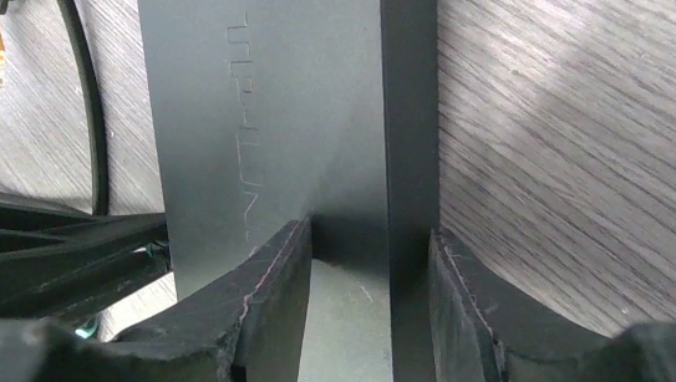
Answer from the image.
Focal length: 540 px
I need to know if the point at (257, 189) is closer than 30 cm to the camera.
Yes
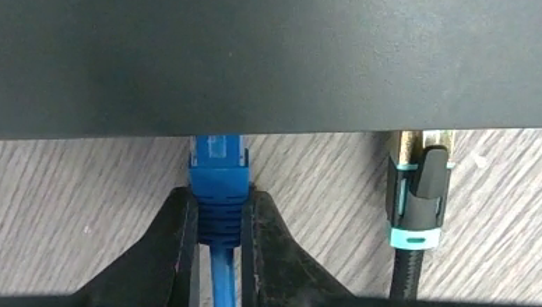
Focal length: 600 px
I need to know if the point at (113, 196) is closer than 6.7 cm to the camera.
No
